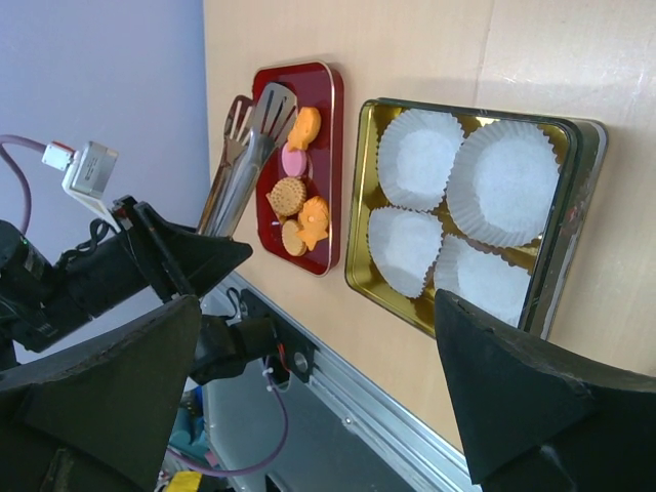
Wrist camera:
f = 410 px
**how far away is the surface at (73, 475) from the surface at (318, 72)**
0.433 m.

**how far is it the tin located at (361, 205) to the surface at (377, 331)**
0.152 m.

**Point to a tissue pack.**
I don't see the tissue pack anywhere in the frame.

